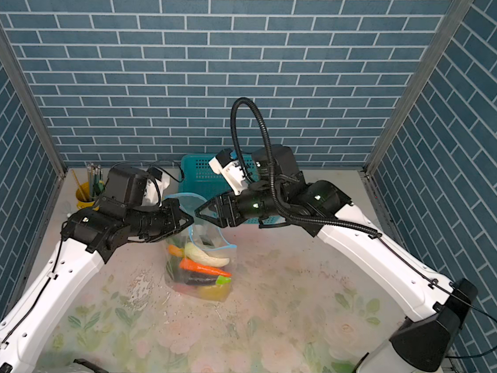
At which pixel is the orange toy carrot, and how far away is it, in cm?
(193, 266), 87.2 cm
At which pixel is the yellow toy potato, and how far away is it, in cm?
(219, 292), 88.5 cm
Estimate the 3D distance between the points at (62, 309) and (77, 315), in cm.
48.0
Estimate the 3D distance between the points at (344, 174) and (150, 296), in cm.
84.5
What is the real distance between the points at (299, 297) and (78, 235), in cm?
67.2
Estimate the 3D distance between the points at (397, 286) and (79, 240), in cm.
46.1
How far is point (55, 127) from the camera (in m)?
1.124
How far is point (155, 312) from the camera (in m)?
0.888
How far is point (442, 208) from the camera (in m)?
0.910
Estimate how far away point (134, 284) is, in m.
0.938
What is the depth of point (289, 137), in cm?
115.4
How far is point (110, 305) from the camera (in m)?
0.899
